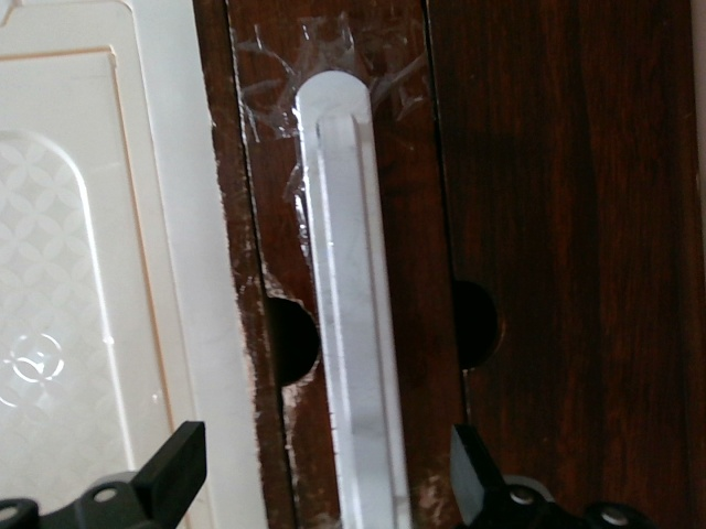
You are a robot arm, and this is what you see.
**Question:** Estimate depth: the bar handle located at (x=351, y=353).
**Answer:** 17.7 cm

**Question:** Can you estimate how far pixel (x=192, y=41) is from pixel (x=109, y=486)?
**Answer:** 17.6 cm

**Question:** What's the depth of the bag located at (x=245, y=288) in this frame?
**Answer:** No bag in this image

